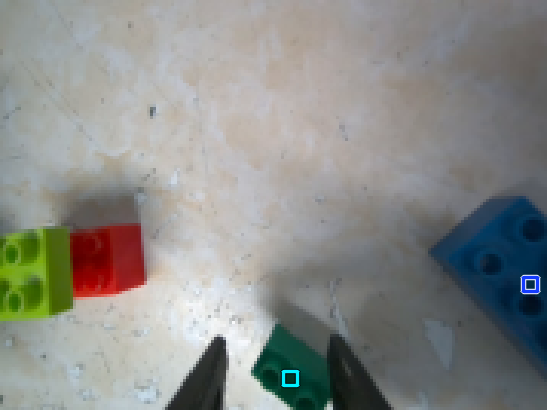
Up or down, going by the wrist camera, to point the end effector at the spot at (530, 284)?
up
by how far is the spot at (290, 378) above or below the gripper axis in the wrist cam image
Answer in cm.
1.0 cm down
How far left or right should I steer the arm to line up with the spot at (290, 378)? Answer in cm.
0.8 cm right
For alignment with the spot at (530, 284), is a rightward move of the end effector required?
yep
